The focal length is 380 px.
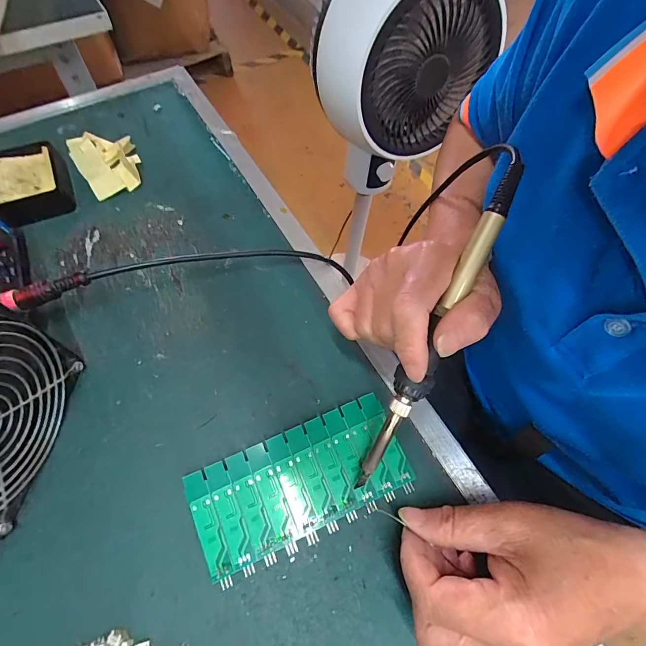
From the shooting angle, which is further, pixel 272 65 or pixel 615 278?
pixel 272 65

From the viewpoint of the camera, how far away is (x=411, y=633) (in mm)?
221

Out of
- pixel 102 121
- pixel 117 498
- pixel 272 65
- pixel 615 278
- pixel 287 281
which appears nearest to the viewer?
pixel 615 278

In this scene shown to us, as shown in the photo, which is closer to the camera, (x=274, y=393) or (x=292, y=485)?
(x=292, y=485)

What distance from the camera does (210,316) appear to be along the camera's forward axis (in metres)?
0.31

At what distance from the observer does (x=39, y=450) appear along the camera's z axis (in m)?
0.24

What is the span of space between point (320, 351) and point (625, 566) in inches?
8.28

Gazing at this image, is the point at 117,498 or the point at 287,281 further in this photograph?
the point at 287,281

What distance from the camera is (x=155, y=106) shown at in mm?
411

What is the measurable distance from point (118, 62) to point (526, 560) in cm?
191.7

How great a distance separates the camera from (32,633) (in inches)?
8.43

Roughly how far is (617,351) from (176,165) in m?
0.40

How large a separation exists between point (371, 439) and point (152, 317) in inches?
7.68

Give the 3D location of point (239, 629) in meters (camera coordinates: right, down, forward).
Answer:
(-0.048, 0.177, 0.219)

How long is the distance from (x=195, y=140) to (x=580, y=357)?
39.6 centimetres

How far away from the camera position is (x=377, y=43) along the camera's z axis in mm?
446

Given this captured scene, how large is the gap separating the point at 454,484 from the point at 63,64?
71.8cm

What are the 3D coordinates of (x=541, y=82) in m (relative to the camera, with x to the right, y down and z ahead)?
(0.135, -0.149, 0.236)

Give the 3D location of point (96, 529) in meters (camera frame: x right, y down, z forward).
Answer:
(-0.141, 0.129, 0.237)

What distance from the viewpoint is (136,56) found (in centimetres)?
151.5

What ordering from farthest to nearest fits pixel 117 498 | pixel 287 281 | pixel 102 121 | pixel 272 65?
pixel 272 65 → pixel 102 121 → pixel 287 281 → pixel 117 498

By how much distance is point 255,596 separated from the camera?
227mm

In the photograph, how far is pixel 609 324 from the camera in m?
0.22
